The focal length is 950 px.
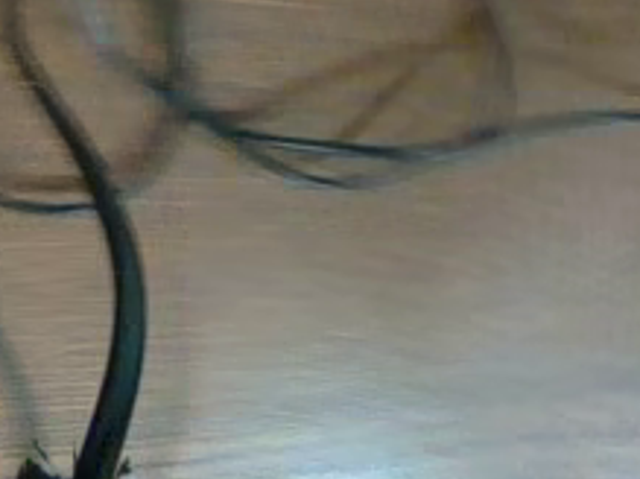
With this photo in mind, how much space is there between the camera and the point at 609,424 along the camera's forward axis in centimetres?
36.2

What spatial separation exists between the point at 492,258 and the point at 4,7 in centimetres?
17.6

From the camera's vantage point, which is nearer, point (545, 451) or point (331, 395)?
point (331, 395)

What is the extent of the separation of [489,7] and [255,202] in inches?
3.78

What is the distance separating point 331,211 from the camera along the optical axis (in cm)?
30.3

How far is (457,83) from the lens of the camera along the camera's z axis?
0.312 metres

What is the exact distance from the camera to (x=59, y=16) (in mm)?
256

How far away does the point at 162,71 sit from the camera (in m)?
0.272

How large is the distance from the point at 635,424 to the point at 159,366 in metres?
0.175

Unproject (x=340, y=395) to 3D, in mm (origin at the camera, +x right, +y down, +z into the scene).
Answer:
(5, 50, 316)

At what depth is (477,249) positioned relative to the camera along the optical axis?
0.327m

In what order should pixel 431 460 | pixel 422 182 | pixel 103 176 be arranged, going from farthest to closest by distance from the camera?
pixel 431 460
pixel 422 182
pixel 103 176

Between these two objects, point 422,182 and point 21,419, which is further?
point 422,182

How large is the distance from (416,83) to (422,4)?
24 millimetres

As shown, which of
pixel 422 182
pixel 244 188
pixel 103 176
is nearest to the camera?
pixel 103 176

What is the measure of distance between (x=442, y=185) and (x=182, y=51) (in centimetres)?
9.6

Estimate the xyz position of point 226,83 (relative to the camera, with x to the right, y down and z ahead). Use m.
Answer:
(-0.028, -0.046, 0.281)

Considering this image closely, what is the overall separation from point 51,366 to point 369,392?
10.5 centimetres

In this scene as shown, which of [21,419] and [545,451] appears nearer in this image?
[21,419]

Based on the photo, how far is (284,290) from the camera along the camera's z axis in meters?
0.301

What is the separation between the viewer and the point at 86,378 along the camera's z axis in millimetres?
280

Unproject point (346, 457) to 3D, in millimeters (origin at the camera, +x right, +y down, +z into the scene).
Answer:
(7, 70, 322)

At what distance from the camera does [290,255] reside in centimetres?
30.0
